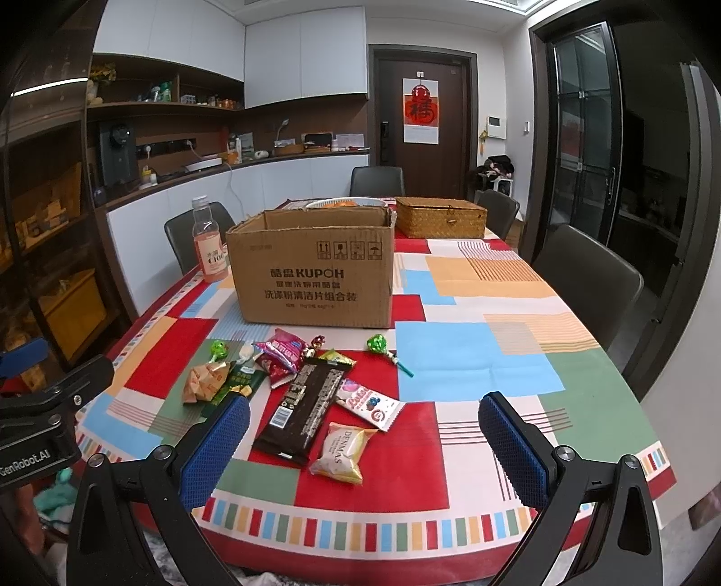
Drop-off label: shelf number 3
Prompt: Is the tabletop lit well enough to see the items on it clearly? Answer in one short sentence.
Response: Yes, the tabletop is well lit and the items on it are clearly visible.

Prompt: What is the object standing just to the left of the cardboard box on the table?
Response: a bottle

Prompt: farther from camera: the pink drink bottle at column 208, row 248 or the table at column 473, row 325?
Response: The pink drink bottle

Prompt: Let me check the distance from the point at column 149, row 214 to the pink drink bottle at column 208, row 248.
Response: 30.0 in

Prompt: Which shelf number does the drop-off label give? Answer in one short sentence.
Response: The label gives shelf number 3.

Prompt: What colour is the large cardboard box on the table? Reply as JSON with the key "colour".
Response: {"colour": "brown"}

